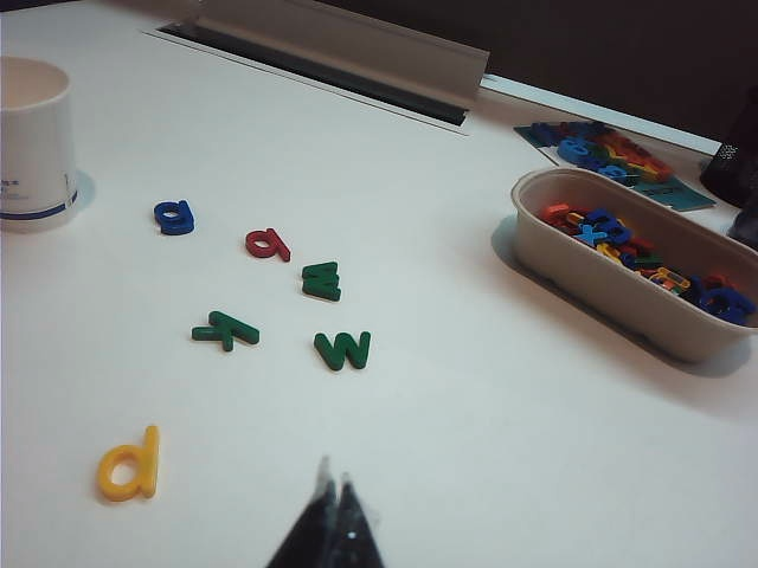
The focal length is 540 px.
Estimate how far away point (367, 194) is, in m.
0.438
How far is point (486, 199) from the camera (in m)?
0.467
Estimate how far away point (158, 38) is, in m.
0.606
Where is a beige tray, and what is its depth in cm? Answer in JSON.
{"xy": [646, 308], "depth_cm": 33.8}
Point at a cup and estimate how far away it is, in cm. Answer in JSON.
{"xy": [38, 189], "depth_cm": 31.5}
